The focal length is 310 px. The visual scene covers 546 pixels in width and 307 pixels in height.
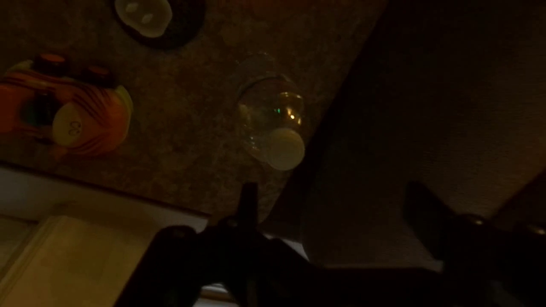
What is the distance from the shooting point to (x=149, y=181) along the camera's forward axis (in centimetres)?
43.1

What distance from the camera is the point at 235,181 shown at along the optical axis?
450 millimetres

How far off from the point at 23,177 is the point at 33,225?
0.278ft

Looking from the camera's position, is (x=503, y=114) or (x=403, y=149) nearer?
(x=503, y=114)

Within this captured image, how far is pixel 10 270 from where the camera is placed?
367 millimetres

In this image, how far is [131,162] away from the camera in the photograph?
1.351 feet

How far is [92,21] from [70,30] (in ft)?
0.082

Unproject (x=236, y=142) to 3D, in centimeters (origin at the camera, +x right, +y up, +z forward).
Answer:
(-5.3, 1.8, 41.8)

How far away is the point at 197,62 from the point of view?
36.0 centimetres

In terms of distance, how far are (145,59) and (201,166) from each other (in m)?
0.153

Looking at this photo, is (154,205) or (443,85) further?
(154,205)

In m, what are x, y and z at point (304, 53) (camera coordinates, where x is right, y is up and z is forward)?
(0.034, 0.120, 0.370)

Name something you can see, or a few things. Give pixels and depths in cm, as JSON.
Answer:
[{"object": "bottle cap", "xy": [286, 149], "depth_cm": 23.3}, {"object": "tabletop", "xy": [187, 128], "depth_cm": 40.0}, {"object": "toy car", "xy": [97, 107], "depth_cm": 31.5}]

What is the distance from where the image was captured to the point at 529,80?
0.271m

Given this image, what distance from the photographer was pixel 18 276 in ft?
1.189

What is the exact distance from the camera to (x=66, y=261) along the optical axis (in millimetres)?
399

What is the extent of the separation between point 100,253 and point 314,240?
29.3cm

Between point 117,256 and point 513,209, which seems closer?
point 513,209
